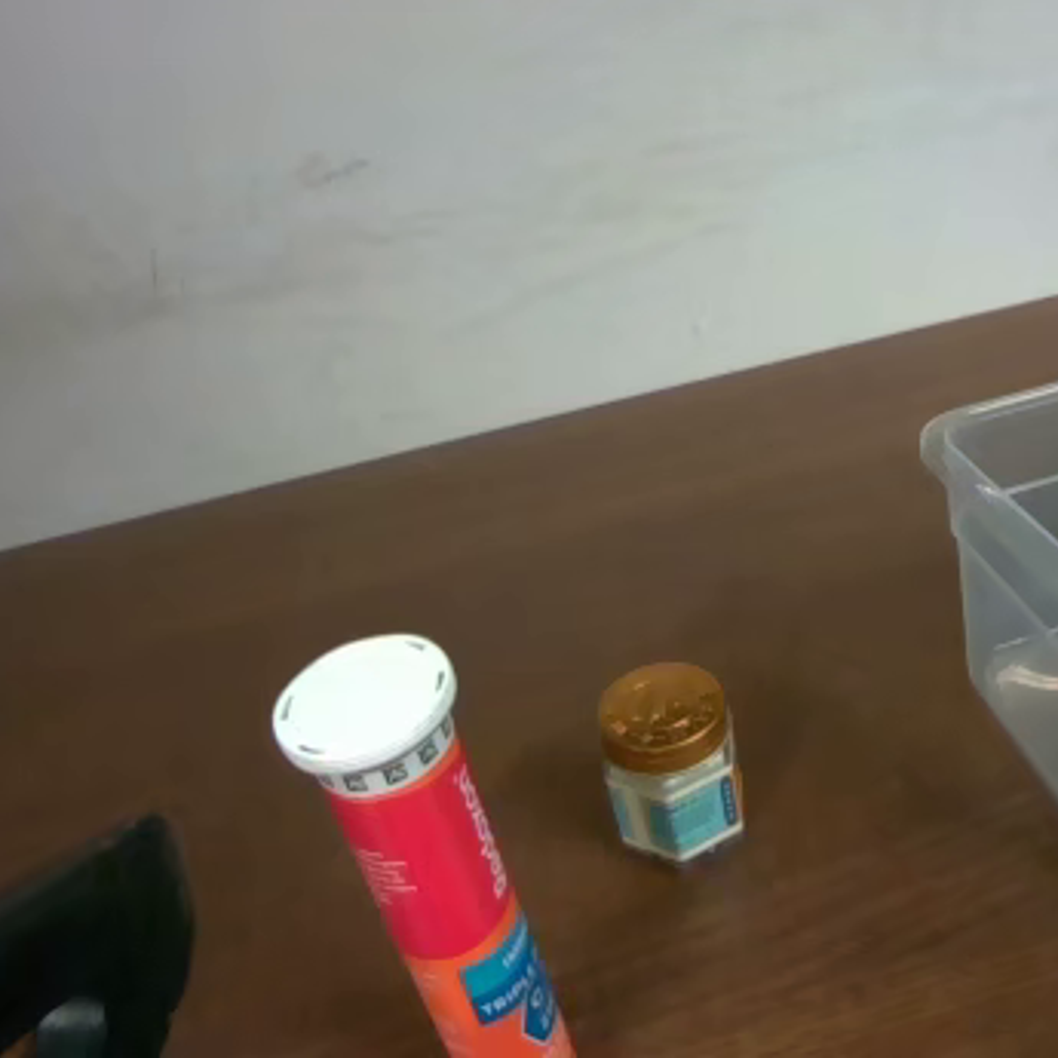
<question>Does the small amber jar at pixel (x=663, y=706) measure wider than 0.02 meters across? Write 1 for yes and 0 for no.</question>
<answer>1</answer>
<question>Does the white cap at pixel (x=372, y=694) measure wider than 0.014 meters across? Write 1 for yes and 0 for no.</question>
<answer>1</answer>
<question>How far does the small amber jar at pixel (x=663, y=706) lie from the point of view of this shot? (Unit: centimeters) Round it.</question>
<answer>Close to 29 centimeters.</answer>
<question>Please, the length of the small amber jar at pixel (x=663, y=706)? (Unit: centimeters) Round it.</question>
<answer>I make the small amber jar at pixel (x=663, y=706) about 6 centimeters.</answer>
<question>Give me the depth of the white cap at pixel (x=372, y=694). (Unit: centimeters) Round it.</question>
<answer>18 centimeters.</answer>
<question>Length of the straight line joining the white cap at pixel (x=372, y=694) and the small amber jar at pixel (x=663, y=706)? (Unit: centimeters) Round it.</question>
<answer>That's roughly 13 centimeters.</answer>
